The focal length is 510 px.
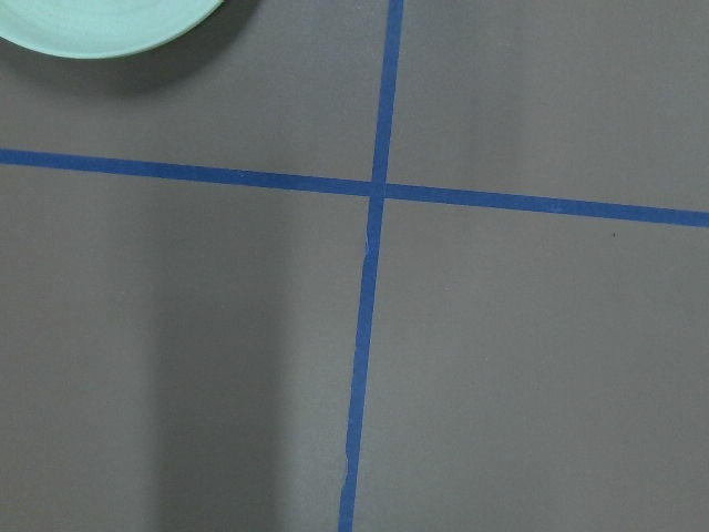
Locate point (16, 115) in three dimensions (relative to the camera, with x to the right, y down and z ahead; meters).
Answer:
(-0.232, -0.102, 0.348)

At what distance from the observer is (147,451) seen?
36.3 centimetres

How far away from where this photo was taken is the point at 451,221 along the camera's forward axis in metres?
0.36

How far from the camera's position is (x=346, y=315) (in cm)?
36.0

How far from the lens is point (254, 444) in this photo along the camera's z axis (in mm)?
364

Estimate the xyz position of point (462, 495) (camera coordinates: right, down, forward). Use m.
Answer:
(0.078, 0.167, 0.368)

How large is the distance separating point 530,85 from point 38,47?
1.058ft

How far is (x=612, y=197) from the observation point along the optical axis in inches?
14.08

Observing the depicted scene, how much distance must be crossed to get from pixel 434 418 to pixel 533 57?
0.26 m

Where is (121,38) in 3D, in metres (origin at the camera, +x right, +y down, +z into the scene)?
(-0.153, -0.148, 0.335)

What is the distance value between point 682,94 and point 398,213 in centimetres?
21.5

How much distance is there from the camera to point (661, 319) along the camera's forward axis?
0.36 meters

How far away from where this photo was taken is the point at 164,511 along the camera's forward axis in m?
0.37

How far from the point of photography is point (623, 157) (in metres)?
0.36

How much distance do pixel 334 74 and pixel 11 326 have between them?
0.28 m

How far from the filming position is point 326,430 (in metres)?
0.36

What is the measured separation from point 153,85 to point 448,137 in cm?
20.5

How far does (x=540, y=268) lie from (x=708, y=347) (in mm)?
135
